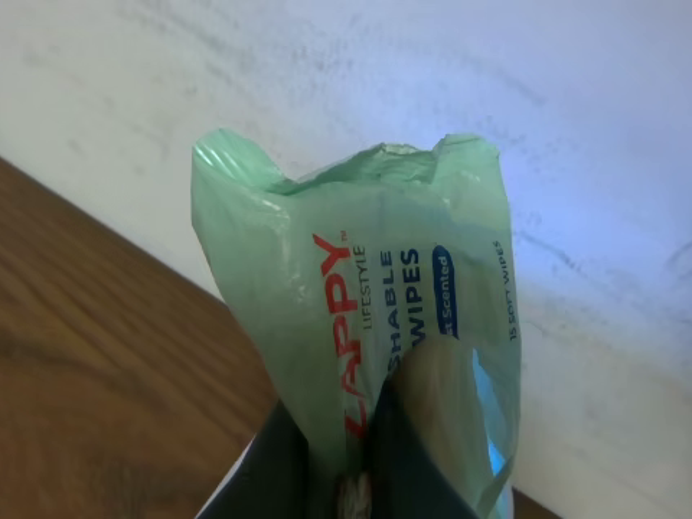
[INFO] range to the spot at 320,304: 7.3 cm.
[INFO] sensor-to-spot at 460,327 distance: 9.7 cm.
[INFO] estimated 3D distance, the spot at 398,476 to the spot at 424,245: 4.3 cm.
[INFO] the spot at 476,346 depth value: 10.1 cm.
[INFO] the spot at 372,253 z distance from camera: 8.3 cm.
[INFO] the spot at 339,364 → the spot at 460,327 length: 3.4 cm.
[INFO] direct distance the spot at 372,253–the spot at 320,304: 1.6 cm.
